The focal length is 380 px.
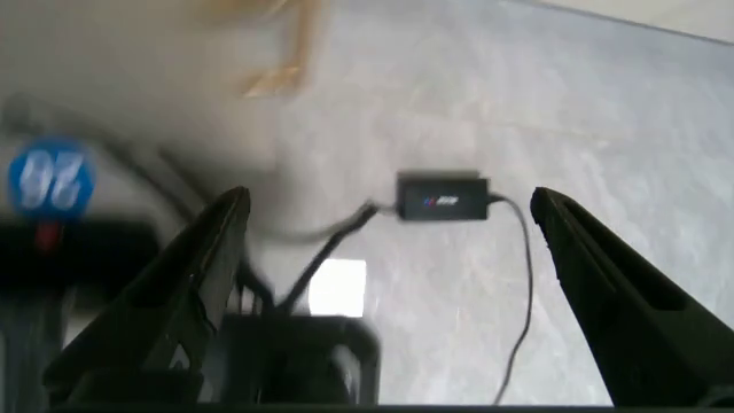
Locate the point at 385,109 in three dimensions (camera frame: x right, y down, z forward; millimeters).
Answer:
(46, -212, 834)

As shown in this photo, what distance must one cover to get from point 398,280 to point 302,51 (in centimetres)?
54.2

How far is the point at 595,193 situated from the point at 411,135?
1.700 feet

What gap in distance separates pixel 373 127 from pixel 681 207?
2.898ft

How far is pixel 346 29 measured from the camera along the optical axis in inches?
30.42

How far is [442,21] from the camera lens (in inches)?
32.13

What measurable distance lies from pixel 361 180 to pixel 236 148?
0.272 m

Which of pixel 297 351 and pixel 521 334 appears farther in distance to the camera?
pixel 521 334

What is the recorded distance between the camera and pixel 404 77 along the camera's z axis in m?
0.829

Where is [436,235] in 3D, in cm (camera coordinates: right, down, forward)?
(16.7, 7.2, 88.5)

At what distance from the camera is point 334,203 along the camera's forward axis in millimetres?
832

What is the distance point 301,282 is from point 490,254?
0.458 meters

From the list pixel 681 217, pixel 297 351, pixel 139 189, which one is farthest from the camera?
pixel 681 217

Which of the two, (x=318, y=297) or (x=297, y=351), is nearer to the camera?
(x=297, y=351)

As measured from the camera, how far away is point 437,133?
865 millimetres

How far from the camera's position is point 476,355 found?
0.932 metres

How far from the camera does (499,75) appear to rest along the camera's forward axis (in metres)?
0.874

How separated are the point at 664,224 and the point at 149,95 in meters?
1.285

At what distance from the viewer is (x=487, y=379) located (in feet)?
3.085

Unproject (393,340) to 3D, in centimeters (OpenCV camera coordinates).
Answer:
(6.8, 31.9, 88.7)

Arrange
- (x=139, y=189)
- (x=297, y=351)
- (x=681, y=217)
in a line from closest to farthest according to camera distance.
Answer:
1. (x=297, y=351)
2. (x=139, y=189)
3. (x=681, y=217)

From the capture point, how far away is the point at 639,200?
990 mm
